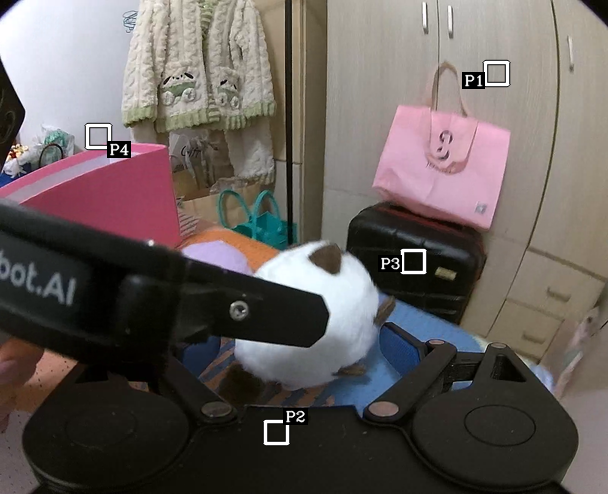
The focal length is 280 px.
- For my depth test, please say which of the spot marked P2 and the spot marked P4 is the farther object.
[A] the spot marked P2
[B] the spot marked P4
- B
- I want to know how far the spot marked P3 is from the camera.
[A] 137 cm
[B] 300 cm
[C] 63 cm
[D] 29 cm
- C
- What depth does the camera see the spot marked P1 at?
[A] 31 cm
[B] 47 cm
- B
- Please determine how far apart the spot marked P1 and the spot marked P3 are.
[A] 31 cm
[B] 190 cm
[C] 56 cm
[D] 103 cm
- C
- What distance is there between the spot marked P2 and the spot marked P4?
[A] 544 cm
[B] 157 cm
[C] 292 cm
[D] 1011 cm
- B
